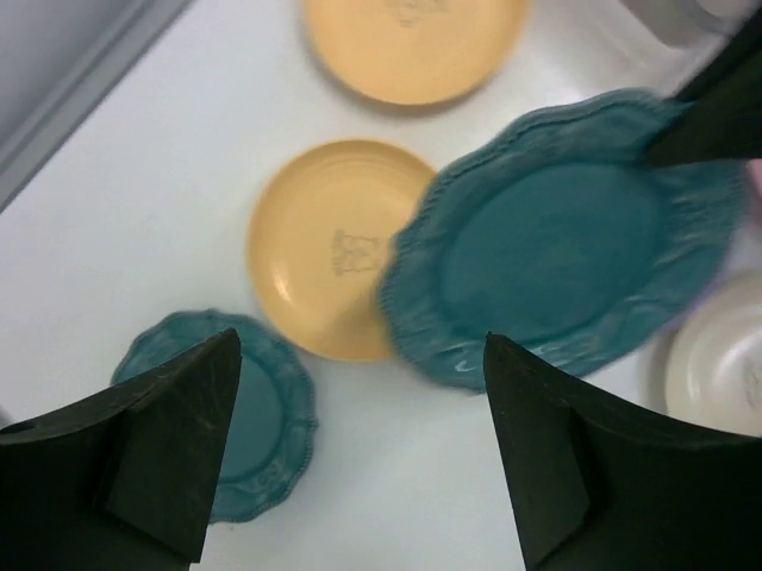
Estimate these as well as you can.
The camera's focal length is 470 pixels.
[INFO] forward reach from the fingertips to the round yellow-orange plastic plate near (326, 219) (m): 0.24
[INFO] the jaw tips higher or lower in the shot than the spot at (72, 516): higher
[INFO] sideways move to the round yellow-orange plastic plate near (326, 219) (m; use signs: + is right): -0.05
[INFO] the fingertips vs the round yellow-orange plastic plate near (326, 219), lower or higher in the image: lower
